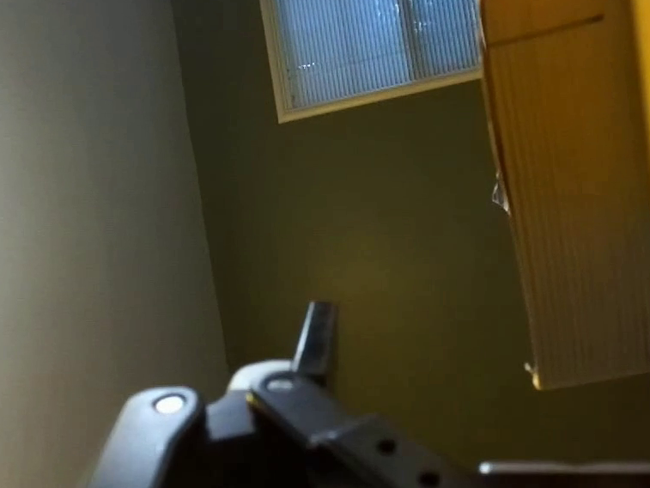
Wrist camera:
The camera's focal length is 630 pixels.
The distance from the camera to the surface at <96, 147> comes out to 264 cm.
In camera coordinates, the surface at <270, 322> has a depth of 320 cm.
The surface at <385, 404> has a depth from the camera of 300 cm.
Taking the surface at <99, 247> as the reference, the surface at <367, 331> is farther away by 45 cm.
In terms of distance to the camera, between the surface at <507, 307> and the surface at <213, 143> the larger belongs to the surface at <213, 143>.
